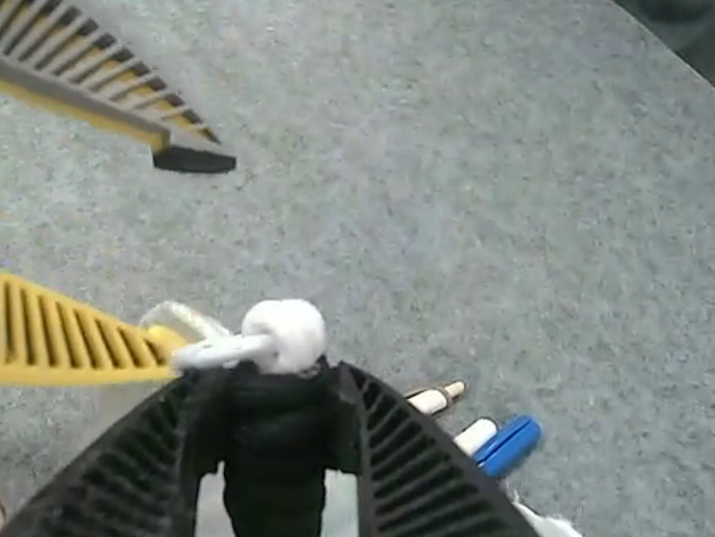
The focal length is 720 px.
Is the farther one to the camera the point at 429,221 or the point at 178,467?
the point at 429,221

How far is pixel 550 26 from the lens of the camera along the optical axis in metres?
0.51

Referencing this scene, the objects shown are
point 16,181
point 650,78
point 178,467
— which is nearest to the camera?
point 178,467

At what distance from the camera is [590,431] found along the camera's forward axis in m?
0.35

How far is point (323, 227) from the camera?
38.7 centimetres

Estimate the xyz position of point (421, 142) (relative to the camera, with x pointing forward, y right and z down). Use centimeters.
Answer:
(43.4, 3.8, -7.6)

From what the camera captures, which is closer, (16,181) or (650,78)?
(16,181)

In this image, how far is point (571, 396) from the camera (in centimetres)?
36.3

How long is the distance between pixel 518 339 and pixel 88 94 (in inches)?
11.01

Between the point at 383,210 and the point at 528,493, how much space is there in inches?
6.43

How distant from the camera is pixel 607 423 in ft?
1.18

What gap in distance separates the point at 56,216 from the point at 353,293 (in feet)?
0.51

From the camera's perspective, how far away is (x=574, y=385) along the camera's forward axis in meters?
0.37

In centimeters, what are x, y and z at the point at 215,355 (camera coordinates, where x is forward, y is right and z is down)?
(12.2, -2.4, 1.5)

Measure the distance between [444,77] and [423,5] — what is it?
68mm

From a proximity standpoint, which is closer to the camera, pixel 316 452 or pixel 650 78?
pixel 316 452

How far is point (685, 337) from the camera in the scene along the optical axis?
39.5 cm

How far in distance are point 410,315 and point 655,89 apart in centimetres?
25.9

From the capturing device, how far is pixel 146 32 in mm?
439

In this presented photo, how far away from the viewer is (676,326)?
1.304ft

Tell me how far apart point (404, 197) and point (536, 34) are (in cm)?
18.3

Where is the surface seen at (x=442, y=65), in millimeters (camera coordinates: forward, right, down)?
(472, 55, -132)

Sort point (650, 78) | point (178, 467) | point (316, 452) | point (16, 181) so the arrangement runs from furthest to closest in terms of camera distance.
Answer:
point (650, 78)
point (16, 181)
point (316, 452)
point (178, 467)
